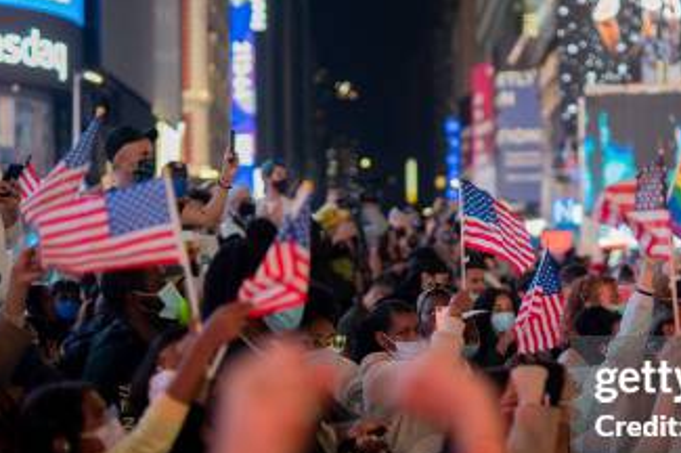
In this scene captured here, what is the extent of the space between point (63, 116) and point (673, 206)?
51.3m

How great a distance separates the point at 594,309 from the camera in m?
13.2

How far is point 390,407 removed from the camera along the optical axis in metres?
9.07

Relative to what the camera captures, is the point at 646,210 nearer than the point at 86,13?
Yes

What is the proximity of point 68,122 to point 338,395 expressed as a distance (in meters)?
54.8

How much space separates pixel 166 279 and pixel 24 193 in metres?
1.25

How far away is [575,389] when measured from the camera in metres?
8.56

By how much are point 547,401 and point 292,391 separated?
4304 mm

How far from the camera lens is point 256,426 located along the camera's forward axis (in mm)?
3126

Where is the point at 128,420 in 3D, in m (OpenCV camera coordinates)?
(-0.84, 0.77, 8.72)

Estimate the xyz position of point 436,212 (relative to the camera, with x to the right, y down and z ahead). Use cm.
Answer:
(180, -26, 4075)

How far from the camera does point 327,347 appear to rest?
10159mm

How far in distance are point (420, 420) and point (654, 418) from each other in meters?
1.22

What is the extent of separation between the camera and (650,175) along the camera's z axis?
49.0ft

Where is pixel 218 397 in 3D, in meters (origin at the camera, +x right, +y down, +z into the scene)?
(-0.38, 0.53, 6.82)

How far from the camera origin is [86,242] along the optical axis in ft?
25.7

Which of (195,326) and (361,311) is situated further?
(361,311)

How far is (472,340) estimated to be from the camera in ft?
43.0

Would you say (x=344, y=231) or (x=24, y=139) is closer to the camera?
(x=344, y=231)

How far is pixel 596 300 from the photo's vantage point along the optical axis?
556 inches

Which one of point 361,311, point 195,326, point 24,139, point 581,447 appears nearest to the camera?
point 195,326

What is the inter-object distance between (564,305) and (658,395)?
6175 millimetres

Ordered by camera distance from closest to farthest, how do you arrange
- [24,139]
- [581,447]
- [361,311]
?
[581,447]
[361,311]
[24,139]
